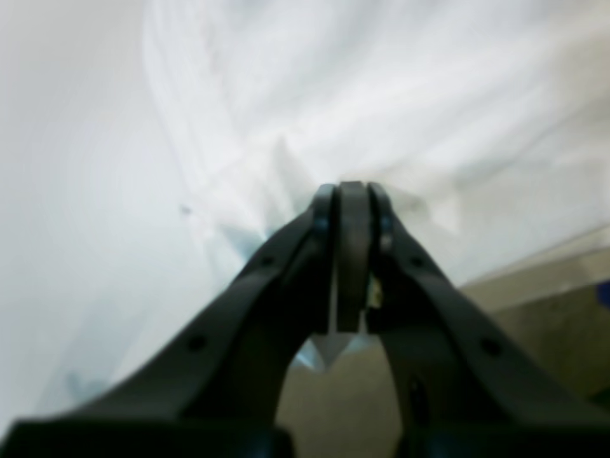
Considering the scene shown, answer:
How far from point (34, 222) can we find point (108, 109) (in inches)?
2.13

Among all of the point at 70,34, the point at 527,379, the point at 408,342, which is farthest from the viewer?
the point at 70,34

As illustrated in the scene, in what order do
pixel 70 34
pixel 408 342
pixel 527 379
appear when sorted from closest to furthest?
pixel 527 379 < pixel 408 342 < pixel 70 34

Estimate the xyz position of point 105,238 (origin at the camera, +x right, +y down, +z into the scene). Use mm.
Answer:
(-74, 4, 142)

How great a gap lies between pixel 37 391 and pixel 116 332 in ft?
0.18

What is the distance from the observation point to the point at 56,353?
0.16 metres

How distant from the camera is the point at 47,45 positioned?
0.405 feet

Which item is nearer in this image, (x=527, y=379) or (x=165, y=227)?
(x=527, y=379)

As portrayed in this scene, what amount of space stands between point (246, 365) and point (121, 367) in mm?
118

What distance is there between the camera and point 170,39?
12.0 centimetres

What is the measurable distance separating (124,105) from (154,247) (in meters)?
0.05

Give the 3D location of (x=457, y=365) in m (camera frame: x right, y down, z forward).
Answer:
(0.028, 0.025, 0.059)

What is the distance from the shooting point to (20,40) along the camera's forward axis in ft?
0.40

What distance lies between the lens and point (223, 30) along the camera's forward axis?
0.12 metres

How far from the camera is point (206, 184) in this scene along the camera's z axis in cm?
13.4

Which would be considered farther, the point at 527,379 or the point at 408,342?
the point at 408,342

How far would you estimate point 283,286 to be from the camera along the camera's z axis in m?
0.08

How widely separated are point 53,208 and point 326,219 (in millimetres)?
108

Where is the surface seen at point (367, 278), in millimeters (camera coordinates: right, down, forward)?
(19, 15, 100)

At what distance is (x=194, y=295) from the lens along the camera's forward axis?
0.477 ft

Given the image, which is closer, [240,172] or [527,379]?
[527,379]

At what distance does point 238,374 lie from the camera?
66 mm

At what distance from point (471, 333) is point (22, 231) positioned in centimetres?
16.2
